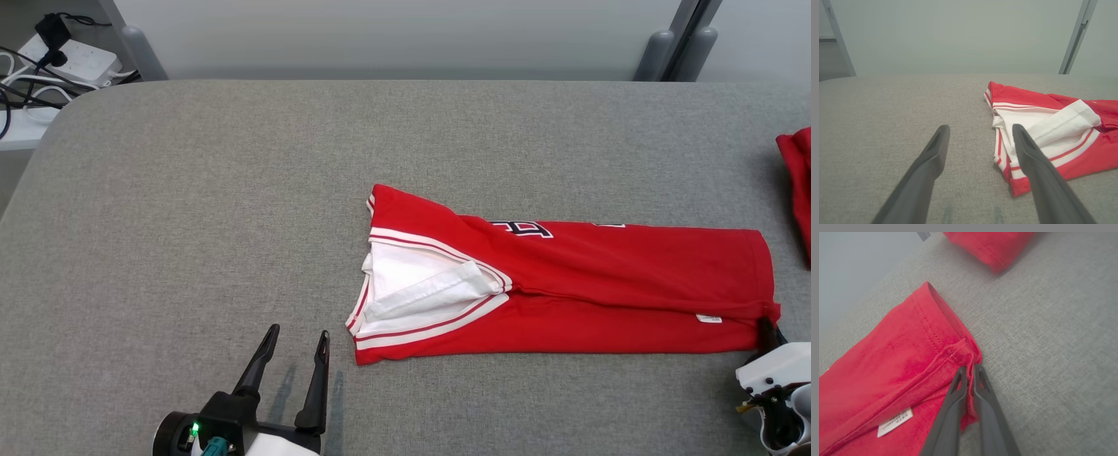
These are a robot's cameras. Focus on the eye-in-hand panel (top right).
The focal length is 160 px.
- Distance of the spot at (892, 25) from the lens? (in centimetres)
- 59.0 centimetres
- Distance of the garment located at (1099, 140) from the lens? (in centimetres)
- 19.3 centimetres
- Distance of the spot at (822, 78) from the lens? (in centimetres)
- 147.5 centimetres
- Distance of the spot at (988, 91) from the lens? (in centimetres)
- 28.4 centimetres
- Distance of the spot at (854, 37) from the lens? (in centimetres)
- 60.2 centimetres
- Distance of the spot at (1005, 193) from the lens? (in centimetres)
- 15.8 centimetres
